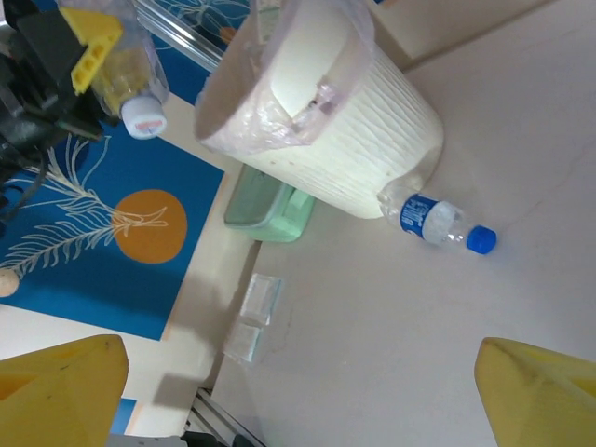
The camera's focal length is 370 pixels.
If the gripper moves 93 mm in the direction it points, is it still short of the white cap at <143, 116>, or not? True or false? True
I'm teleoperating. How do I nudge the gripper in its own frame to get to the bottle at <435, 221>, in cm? Right 16.7 cm; down 12.7 cm; forward 33.6 cm
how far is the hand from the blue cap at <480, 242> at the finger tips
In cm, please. 37.7 cm
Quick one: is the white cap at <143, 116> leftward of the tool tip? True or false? True
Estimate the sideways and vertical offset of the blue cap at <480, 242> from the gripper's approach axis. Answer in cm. Right 20.3 cm; down 13.1 cm
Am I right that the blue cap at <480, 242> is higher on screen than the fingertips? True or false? True
